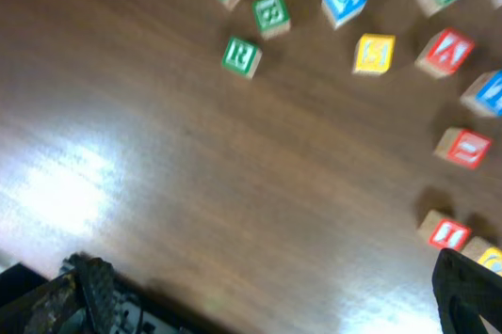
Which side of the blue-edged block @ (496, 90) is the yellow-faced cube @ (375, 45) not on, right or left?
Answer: Right.
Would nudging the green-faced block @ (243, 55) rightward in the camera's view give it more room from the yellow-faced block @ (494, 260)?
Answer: No.
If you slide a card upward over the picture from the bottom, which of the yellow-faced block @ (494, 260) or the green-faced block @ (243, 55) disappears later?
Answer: The green-faced block.
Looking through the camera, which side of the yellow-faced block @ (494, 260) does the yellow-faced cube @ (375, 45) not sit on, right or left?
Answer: Right.
